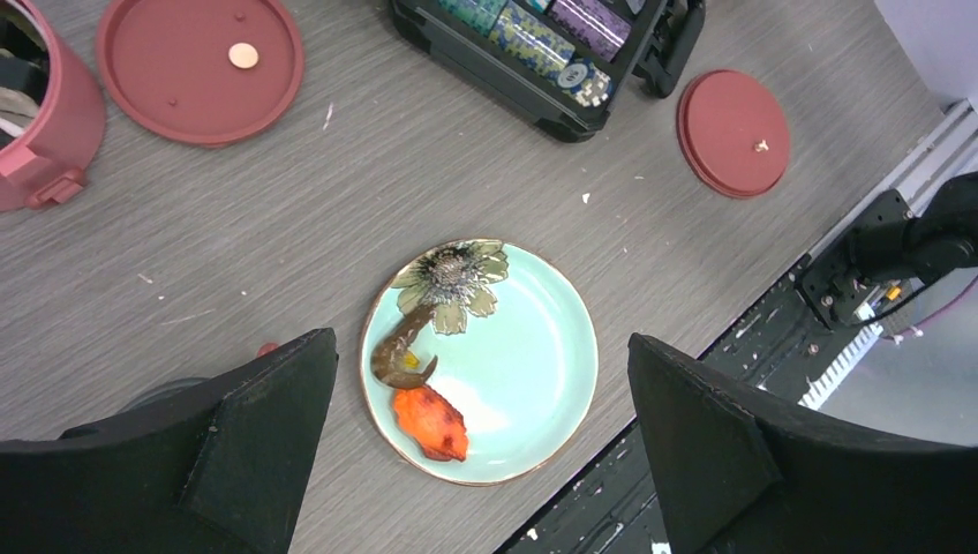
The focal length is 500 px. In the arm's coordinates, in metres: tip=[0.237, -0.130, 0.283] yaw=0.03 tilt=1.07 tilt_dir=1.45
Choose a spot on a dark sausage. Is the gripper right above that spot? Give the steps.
Dark sausage: pixel (401, 352)
Going straight down, the gripper lands at: (396, 358)
Offset right in the image: about 0.004 m
Offset up in the image: about 0.005 m
Image right, in the arm's axes = (cos(yaw), sin(yaw)) = (cos(0.03), sin(0.03)) = (1.000, 0.030)
Image up, in the arm's axes = (-sin(yaw), cos(yaw)) = (-0.030, 1.000)
Move = offset right * image right + offset up * image up = 0.004 * (1.000, 0.030) + 0.005 * (-0.030, 1.000) = (0.004, 0.005) m
Target = tip + move = (0.237, -0.130) + (0.004, 0.005) = (0.241, -0.125) m
Distance to move = sqrt(0.004^2 + 0.005^2) = 0.006 m
Lined up (within 0.02 m)? 0.006 < 0.02, so yes
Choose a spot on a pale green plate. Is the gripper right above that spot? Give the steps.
Pale green plate: pixel (531, 358)
Going straight down, the gripper lands at: (396, 358)
Offset right in the image: about 0.116 m
Offset up in the image: about 0.002 m
Image right, in the arm's axes = (cos(yaw), sin(yaw)) = (cos(0.03), sin(0.03)) = (1.000, 0.030)
Image up, in the arm's axes = (-sin(yaw), cos(yaw)) = (-0.030, 1.000)
Move = offset right * image right + offset up * image up = 0.116 * (1.000, 0.030) + 0.002 * (-0.030, 1.000) = (0.116, 0.005) m
Target = tip + move = (0.237, -0.130) + (0.116, 0.005) = (0.353, -0.125) m
Distance to move = sqrt(0.116^2 + 0.005^2) = 0.116 m
Lined up (within 0.02 m)? 0.116 >= 0.02, so no
